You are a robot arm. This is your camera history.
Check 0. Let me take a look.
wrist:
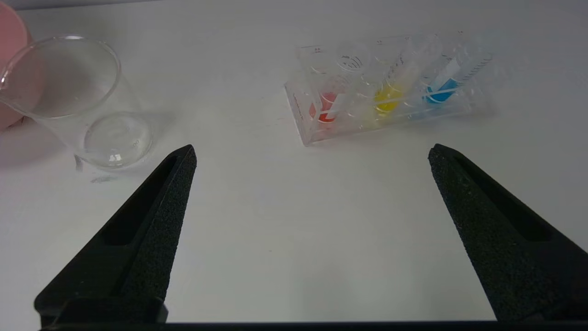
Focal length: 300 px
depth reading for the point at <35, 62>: 231 mm
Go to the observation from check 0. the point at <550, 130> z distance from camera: 409 mm
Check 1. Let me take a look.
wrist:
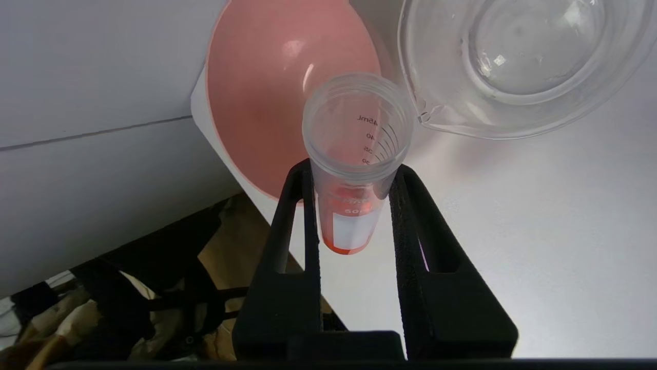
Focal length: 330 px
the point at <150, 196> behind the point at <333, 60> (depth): 272 mm
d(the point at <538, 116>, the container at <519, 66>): 34 mm
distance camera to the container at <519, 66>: 203 mm
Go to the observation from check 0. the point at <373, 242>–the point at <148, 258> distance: 274 mm
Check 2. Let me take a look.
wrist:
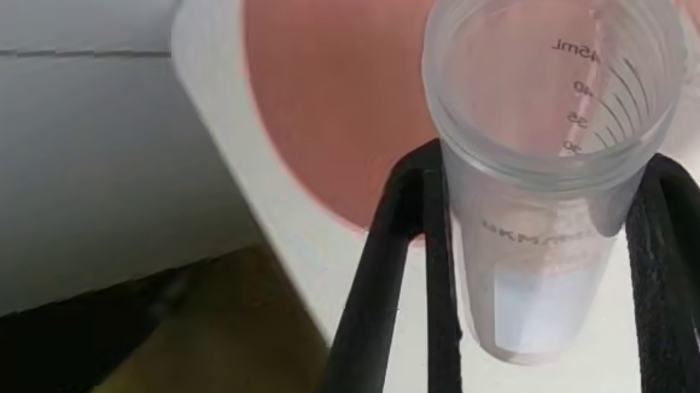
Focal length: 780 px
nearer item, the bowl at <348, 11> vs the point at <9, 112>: the bowl at <348, 11>
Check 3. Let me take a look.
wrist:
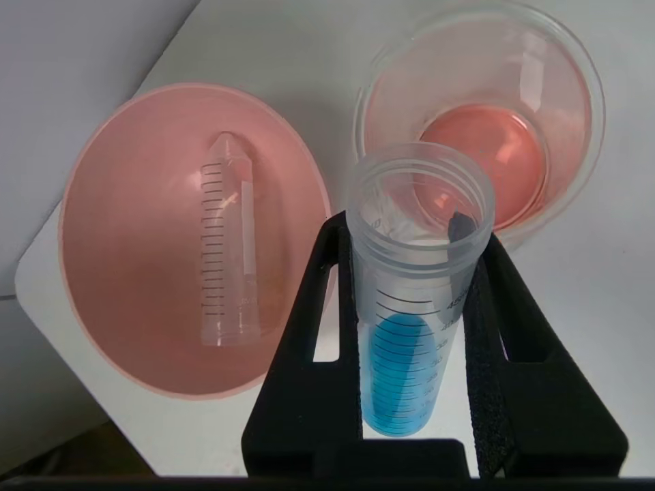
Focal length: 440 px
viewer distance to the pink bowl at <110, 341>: 233 mm
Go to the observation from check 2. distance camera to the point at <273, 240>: 429 mm
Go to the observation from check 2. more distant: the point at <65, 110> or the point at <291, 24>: the point at <65, 110>
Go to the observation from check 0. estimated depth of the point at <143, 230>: 77 mm
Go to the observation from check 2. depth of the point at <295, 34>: 315 mm
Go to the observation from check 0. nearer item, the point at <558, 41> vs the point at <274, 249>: the point at <274, 249>
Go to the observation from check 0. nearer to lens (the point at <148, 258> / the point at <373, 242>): the point at <148, 258>
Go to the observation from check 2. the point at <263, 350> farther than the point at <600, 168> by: 1471 mm
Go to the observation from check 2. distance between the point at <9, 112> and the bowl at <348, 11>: 219 mm
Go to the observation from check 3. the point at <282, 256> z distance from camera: 268 mm
